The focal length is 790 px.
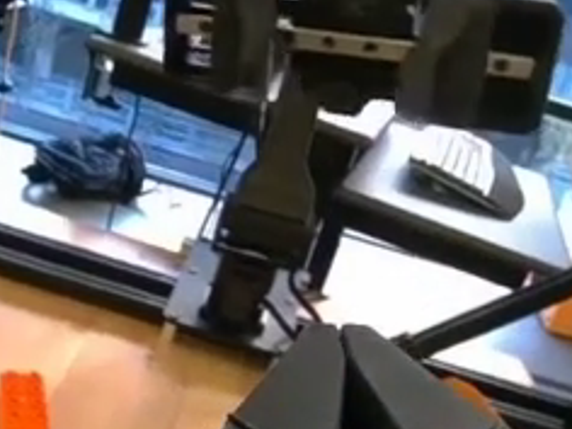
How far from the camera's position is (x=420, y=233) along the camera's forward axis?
3.691 feet

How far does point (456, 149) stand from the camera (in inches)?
57.12

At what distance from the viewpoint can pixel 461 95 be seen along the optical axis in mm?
388

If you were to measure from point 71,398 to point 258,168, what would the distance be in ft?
0.86

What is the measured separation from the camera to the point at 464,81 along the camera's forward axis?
388mm

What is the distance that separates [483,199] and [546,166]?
254.3 centimetres

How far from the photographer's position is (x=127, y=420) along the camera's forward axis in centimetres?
60.2

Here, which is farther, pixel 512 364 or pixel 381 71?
pixel 512 364

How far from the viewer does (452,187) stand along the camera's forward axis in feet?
4.17

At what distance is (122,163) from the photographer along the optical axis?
10.563 feet

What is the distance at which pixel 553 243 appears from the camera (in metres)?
1.22

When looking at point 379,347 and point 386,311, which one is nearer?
point 379,347

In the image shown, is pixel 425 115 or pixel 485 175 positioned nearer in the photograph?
pixel 425 115

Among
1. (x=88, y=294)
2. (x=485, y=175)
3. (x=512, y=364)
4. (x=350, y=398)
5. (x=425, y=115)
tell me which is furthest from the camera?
(x=485, y=175)

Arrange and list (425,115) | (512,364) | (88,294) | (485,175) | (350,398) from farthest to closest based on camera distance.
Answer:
(485,175)
(512,364)
(88,294)
(425,115)
(350,398)

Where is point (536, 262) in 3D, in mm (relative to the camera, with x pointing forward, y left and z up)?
(1113, -353, -69)

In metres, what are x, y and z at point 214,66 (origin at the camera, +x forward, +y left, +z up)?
(0.417, 0.038, 0.078)

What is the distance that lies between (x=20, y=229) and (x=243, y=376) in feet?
0.93

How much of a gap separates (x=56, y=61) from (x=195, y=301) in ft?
9.84

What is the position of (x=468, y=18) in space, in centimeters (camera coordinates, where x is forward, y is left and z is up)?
(39.1, -9.0, 9.7)

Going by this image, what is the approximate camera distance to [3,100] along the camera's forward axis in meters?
3.52

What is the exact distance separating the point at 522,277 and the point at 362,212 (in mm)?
245

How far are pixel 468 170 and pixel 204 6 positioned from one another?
0.98 metres
